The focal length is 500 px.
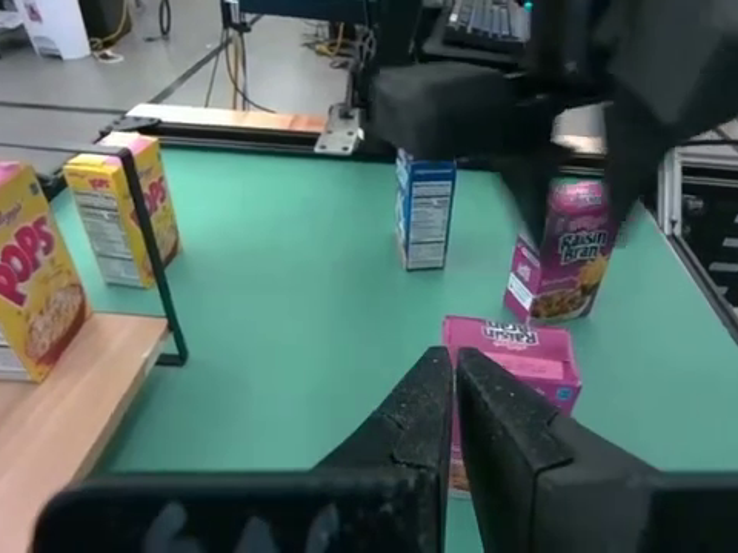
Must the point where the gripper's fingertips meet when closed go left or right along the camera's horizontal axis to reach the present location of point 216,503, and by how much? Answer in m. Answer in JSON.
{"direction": "left", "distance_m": 0.030}

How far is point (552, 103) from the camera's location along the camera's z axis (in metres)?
0.192

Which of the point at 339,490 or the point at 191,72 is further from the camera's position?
the point at 191,72

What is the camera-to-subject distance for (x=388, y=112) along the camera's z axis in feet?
0.630

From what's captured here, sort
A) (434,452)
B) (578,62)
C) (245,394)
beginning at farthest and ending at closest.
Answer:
(245,394) > (578,62) > (434,452)

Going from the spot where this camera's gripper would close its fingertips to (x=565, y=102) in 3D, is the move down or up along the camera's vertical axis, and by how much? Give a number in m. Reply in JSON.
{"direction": "up", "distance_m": 0.091}

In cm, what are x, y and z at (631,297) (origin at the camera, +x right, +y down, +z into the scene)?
(26.3, 2.1, 47.9)

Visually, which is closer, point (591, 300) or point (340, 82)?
point (591, 300)

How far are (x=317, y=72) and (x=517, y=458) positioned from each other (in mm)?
3797

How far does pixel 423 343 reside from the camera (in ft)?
1.405

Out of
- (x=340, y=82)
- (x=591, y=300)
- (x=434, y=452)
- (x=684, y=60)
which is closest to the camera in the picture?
(x=434, y=452)

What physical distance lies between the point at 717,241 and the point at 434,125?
701 millimetres

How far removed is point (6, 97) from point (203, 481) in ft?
12.852

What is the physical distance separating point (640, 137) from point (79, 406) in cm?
35.1

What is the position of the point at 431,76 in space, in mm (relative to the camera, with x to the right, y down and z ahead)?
(24, -75, 185)

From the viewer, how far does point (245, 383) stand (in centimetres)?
39.2

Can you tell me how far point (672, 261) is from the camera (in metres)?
0.528

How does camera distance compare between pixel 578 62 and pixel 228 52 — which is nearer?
pixel 578 62

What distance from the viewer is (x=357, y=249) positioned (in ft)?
1.749

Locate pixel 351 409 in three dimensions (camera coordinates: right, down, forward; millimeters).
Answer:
(-13, 99, 374)

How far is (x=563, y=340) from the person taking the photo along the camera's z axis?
0.261m

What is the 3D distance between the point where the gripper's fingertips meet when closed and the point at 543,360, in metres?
0.161

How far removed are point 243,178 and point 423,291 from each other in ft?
0.984

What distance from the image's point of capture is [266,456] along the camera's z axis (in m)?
0.343

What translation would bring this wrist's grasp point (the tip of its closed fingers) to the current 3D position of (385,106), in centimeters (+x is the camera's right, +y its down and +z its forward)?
(-1.2, -8.6, 8.6)

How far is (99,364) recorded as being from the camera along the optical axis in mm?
347

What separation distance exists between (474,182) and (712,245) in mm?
370
